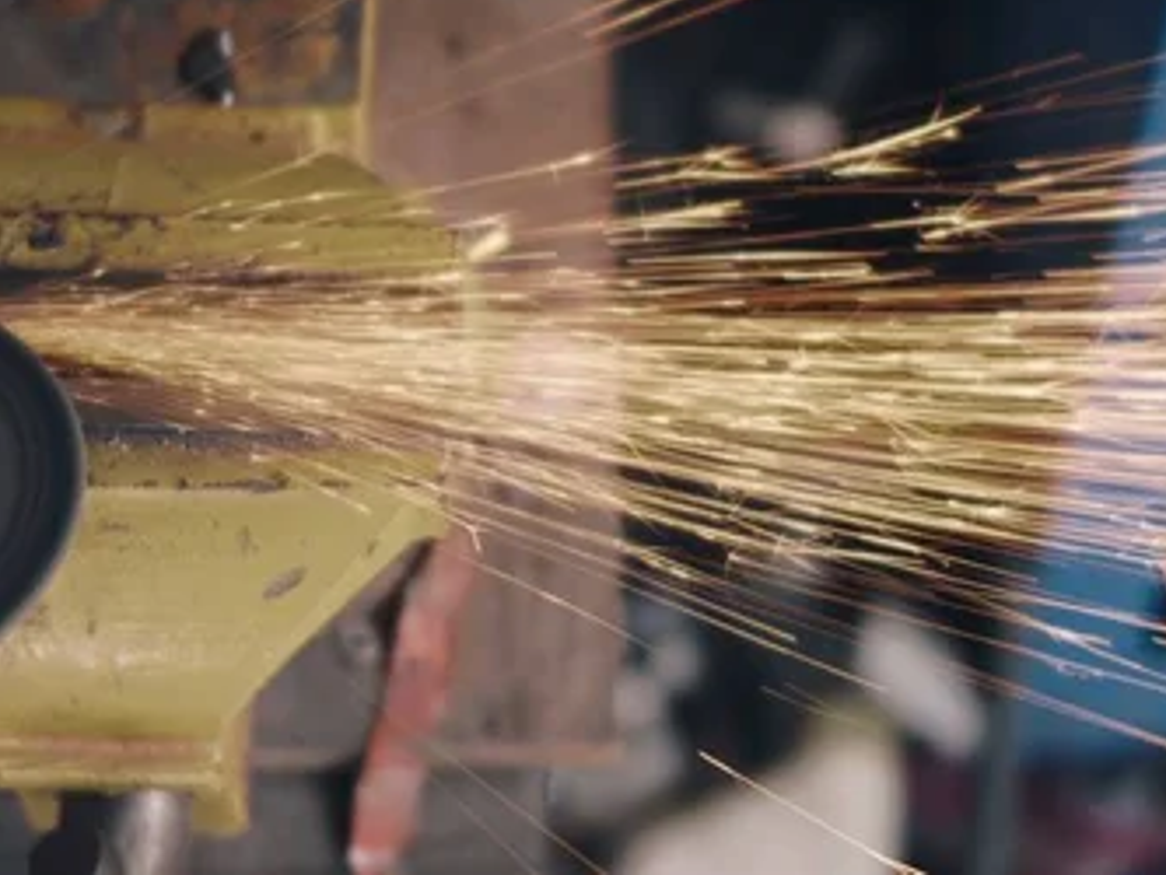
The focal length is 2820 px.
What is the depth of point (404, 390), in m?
0.937
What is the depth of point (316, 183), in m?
0.864
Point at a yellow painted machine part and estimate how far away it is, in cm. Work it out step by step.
Location: (176, 509)
Edges: (176, 145), (197, 817)
Size in the image = sqrt((197 - 176)^2 + (817 - 145)^2) = 672 px
Actual size: about 20.0 cm
Distance from the camera = focal length * actual size / size in the image = 2820 * 20.0 / 672 = 83.9 cm
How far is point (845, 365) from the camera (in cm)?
116.3
